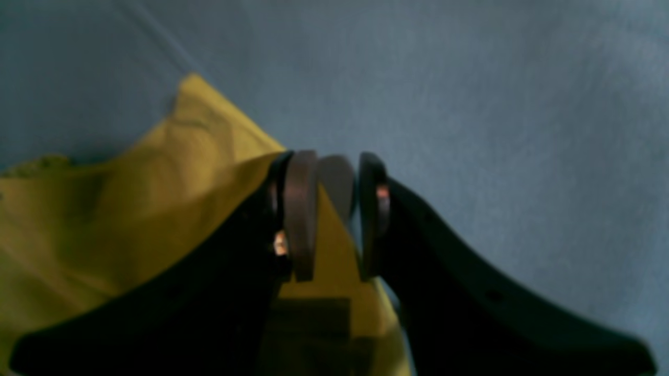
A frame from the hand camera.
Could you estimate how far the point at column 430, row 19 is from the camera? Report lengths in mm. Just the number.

117

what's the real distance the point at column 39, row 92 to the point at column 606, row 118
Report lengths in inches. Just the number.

10.1

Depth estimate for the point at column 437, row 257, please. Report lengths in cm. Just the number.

6.4

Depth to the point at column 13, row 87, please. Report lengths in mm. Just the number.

144

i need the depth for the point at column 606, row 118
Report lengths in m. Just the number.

0.110

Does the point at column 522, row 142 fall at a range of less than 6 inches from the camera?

yep

